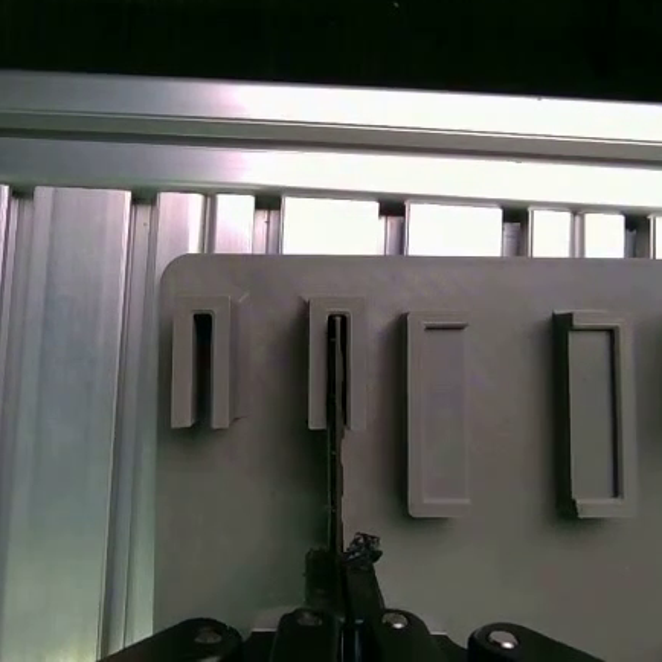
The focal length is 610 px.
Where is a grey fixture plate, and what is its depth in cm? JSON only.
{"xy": [617, 584], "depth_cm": 18.1}
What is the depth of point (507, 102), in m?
0.195
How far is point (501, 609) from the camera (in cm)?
18.0
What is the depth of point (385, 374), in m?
0.182
